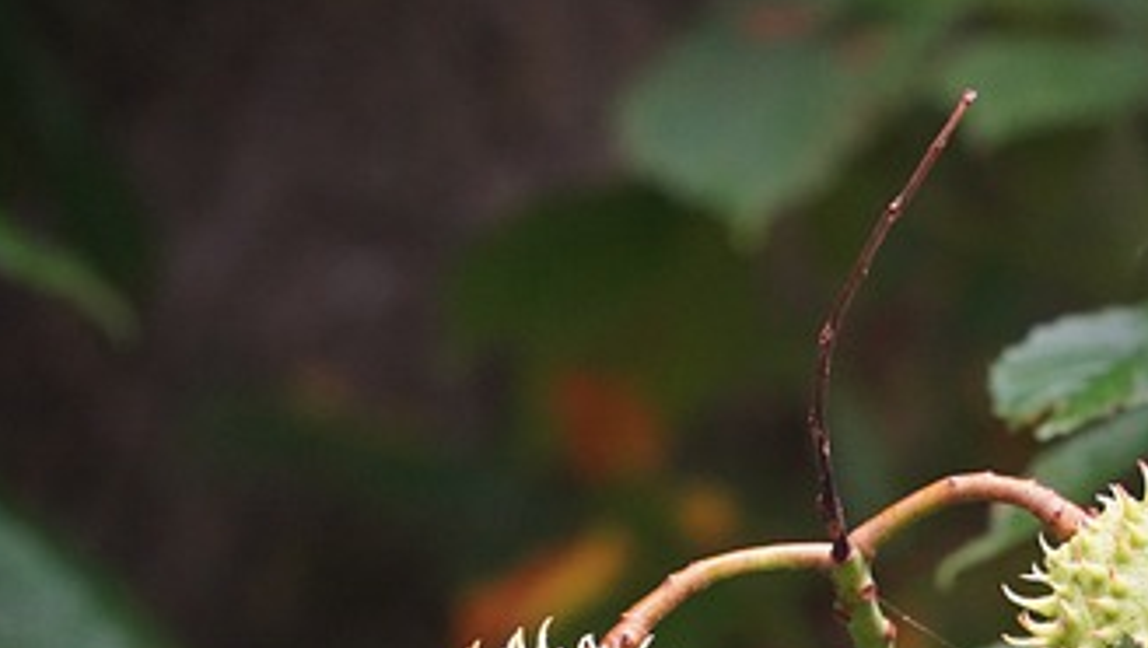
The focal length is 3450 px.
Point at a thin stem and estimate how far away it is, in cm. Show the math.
Pixel: (841, 320)
Opposite edges: (834, 558), (964, 92)
Size in pixels = sqrt((964 - 834)^2 + (558 - 92)^2) = 484 px
Physical size: about 8.4 cm
Depth = focal length * physical size / size in pixels = 3450 * 8.4 / 484 = 59.9 cm
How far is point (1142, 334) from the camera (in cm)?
80.1
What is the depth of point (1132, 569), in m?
0.620
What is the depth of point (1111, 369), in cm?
78.3
